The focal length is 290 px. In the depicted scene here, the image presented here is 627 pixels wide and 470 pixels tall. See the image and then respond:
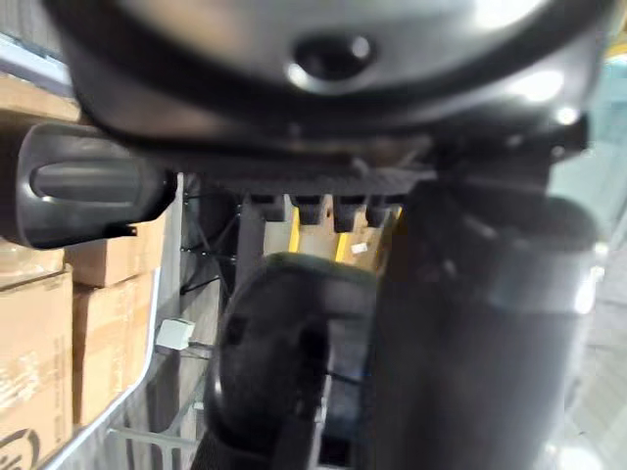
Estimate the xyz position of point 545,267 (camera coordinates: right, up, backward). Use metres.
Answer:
(0.034, -0.003, -0.046)

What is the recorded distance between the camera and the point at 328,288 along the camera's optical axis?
13.1cm

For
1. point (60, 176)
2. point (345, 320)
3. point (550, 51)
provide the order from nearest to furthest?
point (550, 51)
point (345, 320)
point (60, 176)

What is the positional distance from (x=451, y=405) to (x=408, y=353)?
0.012m

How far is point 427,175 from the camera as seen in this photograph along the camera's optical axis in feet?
0.197

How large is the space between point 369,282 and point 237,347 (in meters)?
0.074

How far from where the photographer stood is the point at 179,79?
0.153 feet

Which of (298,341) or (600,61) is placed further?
(298,341)

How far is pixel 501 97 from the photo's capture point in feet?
0.149

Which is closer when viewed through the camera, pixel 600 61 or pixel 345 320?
pixel 600 61

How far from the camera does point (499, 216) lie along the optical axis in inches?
1.88

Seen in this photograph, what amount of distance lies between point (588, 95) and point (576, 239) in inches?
0.91

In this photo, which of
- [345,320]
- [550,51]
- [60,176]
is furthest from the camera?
[60,176]

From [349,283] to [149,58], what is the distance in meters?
0.100

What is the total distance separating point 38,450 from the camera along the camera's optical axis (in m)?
0.398

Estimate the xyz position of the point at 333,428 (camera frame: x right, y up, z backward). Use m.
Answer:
(0.003, -0.076, -0.126)

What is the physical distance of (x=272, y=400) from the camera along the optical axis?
13.3 cm

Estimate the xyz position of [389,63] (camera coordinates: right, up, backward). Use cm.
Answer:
(0.9, 2.9, -4.4)

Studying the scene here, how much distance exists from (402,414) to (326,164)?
0.185ft

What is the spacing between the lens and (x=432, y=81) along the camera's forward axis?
0.147ft

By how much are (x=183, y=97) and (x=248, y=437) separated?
13.0 cm

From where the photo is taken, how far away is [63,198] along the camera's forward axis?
1.130 feet

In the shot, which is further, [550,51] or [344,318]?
[344,318]
